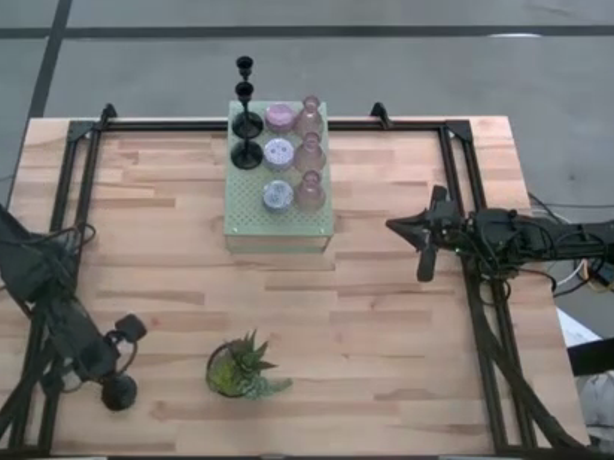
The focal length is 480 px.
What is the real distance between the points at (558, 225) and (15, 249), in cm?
91.5
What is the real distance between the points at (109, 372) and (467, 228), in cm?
67.7
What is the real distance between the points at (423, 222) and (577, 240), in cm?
25.9
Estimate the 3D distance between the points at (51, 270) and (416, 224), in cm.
65.1
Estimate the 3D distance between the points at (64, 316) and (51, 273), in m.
0.086
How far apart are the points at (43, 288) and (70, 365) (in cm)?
14.4
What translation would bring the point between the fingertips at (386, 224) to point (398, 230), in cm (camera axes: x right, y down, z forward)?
1.8, 1.0, -1.9
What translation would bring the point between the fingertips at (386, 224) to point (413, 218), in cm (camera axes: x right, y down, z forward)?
4.6, -1.3, -2.0
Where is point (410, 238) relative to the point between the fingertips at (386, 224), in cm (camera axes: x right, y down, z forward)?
4.1, 2.8, -1.7
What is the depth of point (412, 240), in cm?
91.5
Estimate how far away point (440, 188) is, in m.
0.923
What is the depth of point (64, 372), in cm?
77.0
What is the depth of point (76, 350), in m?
0.739
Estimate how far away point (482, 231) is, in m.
0.785
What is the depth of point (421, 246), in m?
0.890
